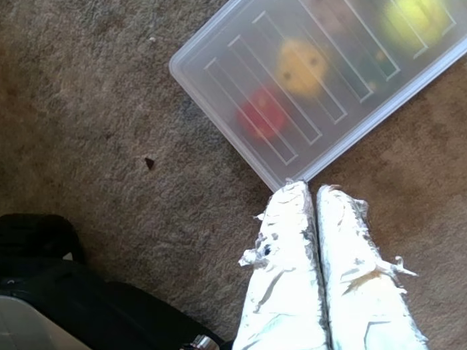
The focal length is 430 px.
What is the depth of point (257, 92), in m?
0.451
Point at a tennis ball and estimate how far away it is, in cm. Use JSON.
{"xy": [413, 11], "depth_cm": 42.1}
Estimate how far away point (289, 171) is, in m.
0.460
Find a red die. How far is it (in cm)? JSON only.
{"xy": [261, 113], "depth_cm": 45.6}
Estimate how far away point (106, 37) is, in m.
0.504
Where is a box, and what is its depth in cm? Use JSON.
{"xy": [378, 115], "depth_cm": 43.1}
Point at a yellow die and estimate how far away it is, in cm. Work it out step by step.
Pixel: (301, 67)
Edge pixels: (294, 93), (307, 42)
Apparent size = sqrt((307 - 294)^2 + (93 - 42)^2) = 53 px
True size: about 5.3 cm
Depth = focal length * true size / apparent size = 430 * 5.3 / 53 = 43.0 cm
